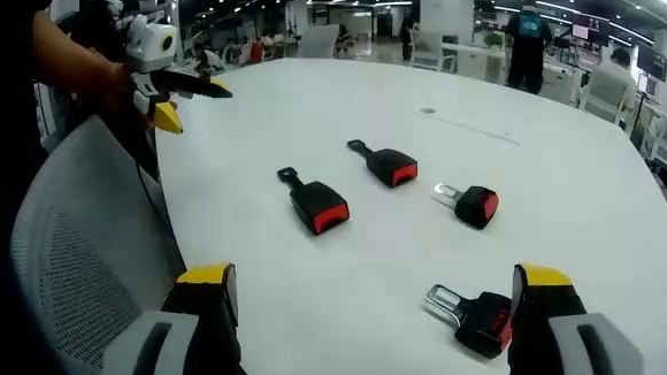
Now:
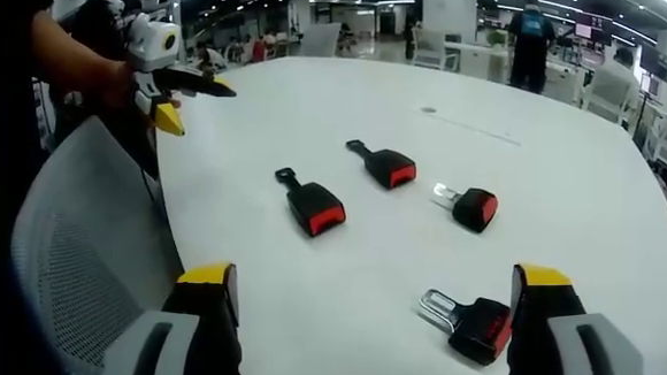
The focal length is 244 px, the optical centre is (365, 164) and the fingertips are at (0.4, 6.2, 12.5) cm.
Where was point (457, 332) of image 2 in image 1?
[463, 325]
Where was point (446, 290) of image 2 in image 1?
[451, 286]
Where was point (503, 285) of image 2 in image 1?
[506, 280]
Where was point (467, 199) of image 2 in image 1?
[469, 197]
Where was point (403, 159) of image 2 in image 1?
[404, 158]
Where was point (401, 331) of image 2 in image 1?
[407, 328]
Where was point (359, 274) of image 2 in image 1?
[364, 271]
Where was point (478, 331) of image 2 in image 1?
[484, 324]
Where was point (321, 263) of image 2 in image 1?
[325, 261]
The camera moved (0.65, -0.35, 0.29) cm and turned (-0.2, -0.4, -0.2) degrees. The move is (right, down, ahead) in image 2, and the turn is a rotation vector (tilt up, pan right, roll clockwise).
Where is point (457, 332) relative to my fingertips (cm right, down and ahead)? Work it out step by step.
Same point in image 1: (463, 325)
Lens distortion: too large to triangulate
Depth by eye ≈ 14.7 cm
Right of the camera ≈ 7.2 cm
Down from the camera ≈ 13.1 cm
Offset = (right, down, depth) - fingertips = (7.2, 13.1, 14.7) - (0.4, 6.2, 12.5) = (6.8, 6.9, 2.2) cm
Is that point where the fingertips would close? no
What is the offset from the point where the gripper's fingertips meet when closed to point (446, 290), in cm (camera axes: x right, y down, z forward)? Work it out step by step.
Same point in image 1: (451, 286)
Lens distortion: too large to triangulate
Depth by eye ≈ 20.2 cm
Right of the camera ≈ 7.8 cm
Down from the camera ≈ 12.1 cm
Offset = (right, down, depth) - fingertips = (7.8, 12.1, 20.2) - (0.4, 6.2, 12.5) = (7.4, 5.9, 7.7) cm
Is that point where the fingertips would close? no
